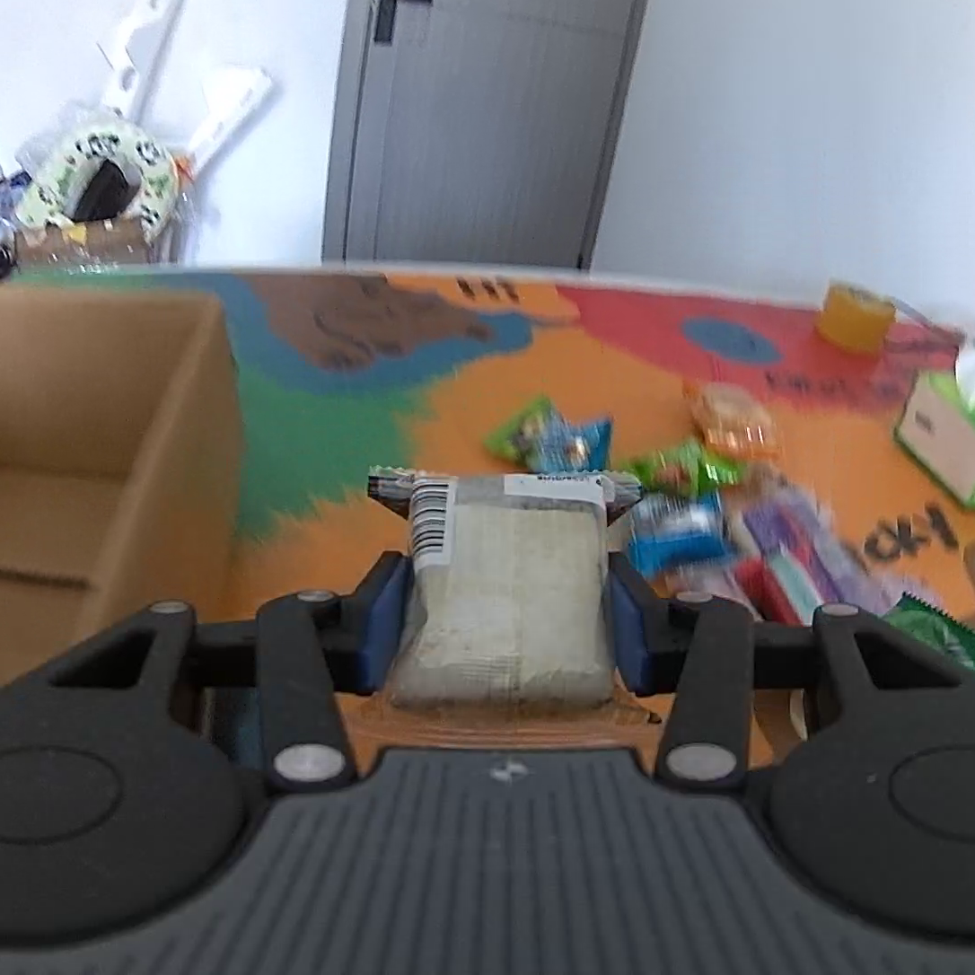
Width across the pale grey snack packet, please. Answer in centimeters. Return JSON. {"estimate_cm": 3.6}
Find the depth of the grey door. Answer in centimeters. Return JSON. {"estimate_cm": 170.8}
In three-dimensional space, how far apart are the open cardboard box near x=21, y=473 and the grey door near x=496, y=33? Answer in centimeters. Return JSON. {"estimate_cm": 183.3}
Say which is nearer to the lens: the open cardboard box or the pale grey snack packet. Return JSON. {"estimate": "pale grey snack packet"}
